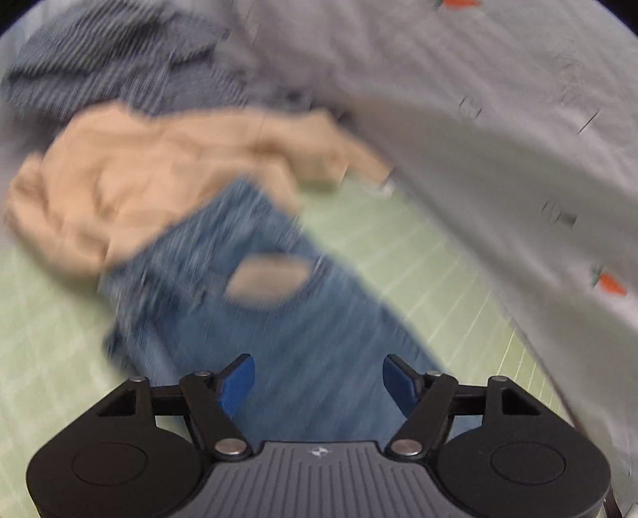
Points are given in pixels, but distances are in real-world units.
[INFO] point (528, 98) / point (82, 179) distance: 51.6 cm
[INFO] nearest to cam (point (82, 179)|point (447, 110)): point (82, 179)
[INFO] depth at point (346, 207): 43.1 cm
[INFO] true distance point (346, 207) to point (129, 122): 32.0 cm
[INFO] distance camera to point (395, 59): 32.7 cm
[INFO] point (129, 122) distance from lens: 23.5 cm
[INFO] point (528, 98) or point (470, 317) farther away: point (470, 317)
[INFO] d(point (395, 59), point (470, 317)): 40.8 cm
